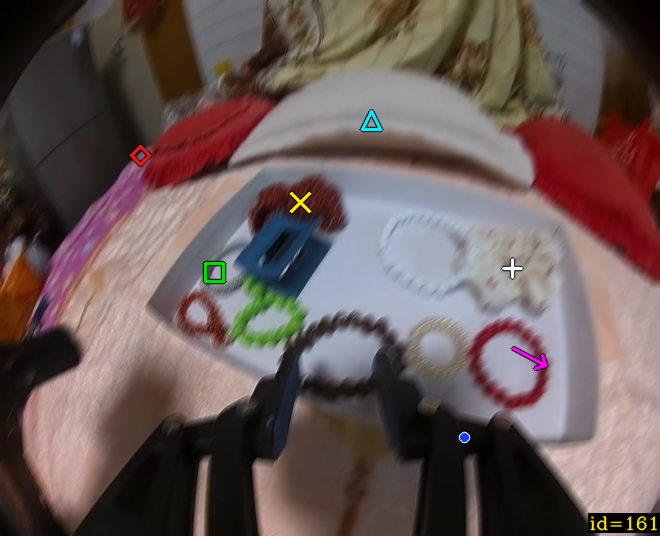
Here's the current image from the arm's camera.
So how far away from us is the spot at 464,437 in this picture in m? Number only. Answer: 0.062
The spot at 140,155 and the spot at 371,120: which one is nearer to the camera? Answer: spot at 371,120
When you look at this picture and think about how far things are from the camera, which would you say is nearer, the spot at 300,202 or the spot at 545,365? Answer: spot at 545,365
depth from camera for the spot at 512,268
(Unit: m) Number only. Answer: 0.153
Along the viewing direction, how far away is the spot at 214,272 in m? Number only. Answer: 0.218
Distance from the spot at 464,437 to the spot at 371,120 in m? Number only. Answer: 0.318
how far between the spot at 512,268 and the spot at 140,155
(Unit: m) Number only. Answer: 0.968
